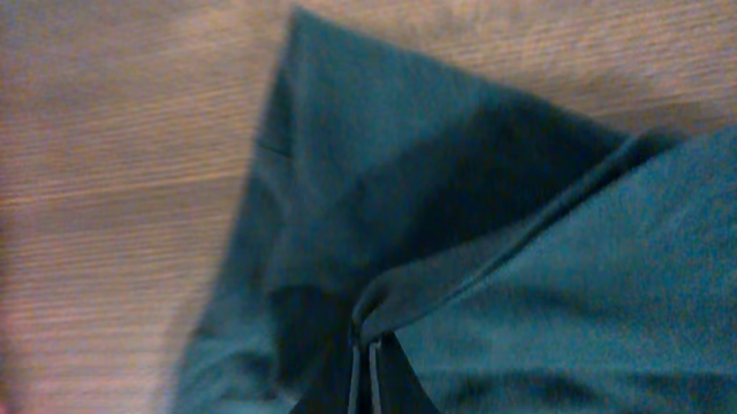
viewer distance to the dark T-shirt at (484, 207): 0.131 meters
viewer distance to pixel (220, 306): 0.148 meters
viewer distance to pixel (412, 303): 0.131 meters
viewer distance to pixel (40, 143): 0.162 meters
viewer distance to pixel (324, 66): 0.138 meters
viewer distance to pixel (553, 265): 0.125 meters
